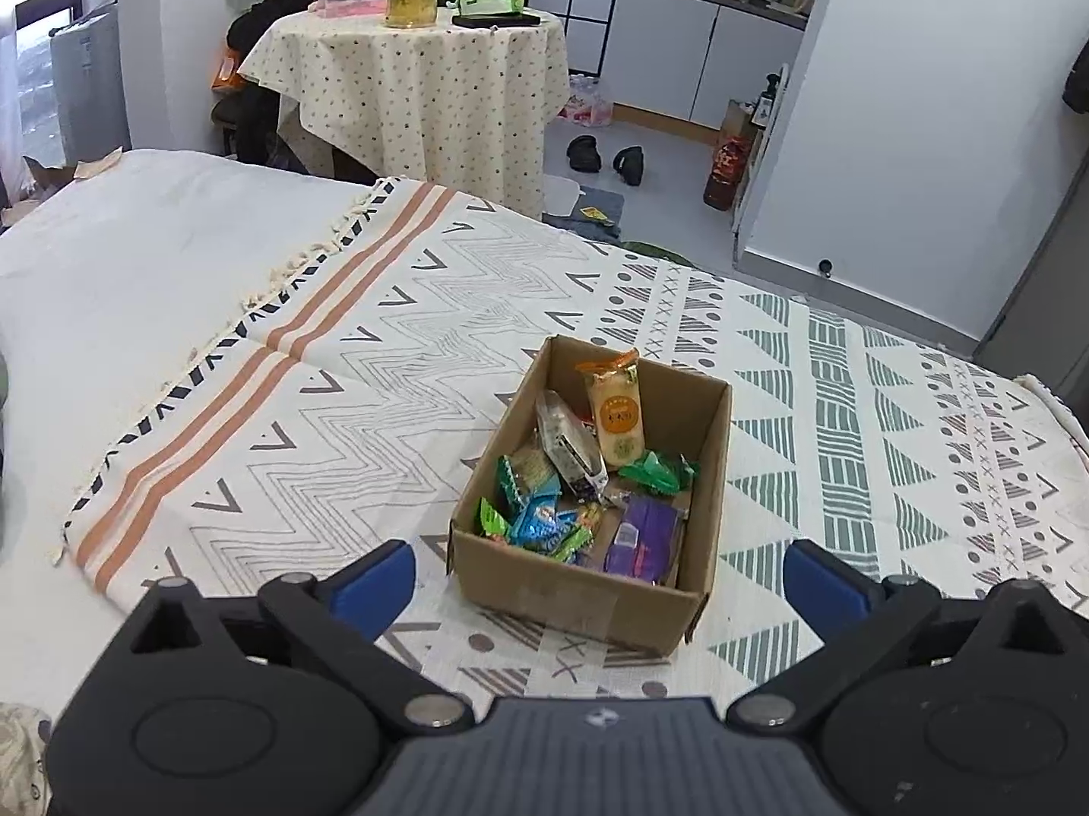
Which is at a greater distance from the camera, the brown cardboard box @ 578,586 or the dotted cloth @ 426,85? the dotted cloth
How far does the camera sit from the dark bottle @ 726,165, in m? 1.866 m
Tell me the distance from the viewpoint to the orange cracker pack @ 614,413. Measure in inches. 17.2 in
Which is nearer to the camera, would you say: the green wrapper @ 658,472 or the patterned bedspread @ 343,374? the green wrapper
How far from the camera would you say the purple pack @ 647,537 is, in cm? 38.4 cm
